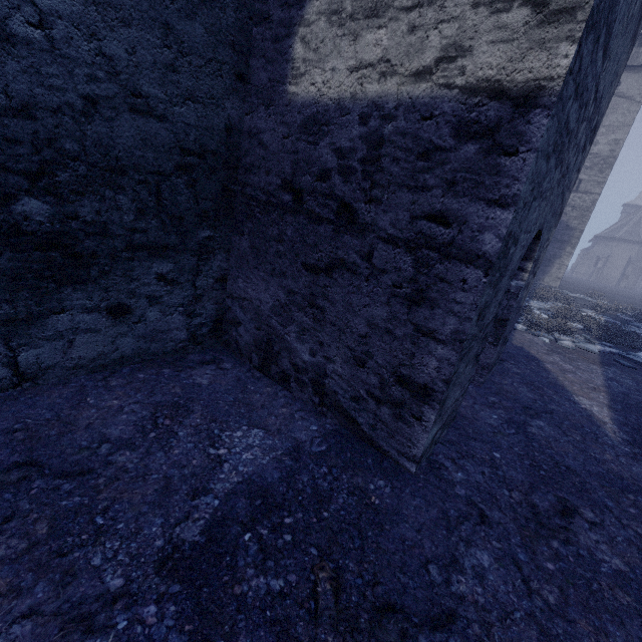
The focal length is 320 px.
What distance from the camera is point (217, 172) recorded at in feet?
9.85

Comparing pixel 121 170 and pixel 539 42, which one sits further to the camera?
pixel 121 170

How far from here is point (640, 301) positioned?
28.8 m

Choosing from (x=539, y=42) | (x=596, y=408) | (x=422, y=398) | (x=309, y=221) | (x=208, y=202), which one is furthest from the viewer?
(x=596, y=408)

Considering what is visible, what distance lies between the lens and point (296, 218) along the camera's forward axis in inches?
110

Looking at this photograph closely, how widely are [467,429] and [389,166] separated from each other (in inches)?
101

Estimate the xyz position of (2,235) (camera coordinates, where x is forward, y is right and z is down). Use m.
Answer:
(2.07, -2.05, -0.55)

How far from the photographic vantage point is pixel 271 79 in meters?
2.75

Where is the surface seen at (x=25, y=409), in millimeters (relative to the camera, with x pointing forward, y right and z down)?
(2260, -2080, 625)

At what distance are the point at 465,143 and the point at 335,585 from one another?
8.29 ft

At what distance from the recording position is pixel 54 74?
200 centimetres

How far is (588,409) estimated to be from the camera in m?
4.26

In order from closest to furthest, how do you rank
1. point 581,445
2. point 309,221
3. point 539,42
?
point 539,42
point 309,221
point 581,445

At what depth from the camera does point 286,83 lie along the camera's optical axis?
266cm

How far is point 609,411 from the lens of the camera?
4.34m

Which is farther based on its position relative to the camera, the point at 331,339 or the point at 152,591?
the point at 331,339

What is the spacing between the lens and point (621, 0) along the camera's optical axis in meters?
2.04

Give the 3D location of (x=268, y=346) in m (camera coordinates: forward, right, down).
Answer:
(3.26, -0.54, 0.26)

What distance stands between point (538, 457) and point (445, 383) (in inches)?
65.2

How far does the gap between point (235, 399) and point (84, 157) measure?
7.02ft

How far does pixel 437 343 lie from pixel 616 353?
319 inches

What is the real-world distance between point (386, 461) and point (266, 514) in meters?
1.05

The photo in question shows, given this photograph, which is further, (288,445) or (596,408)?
(596,408)
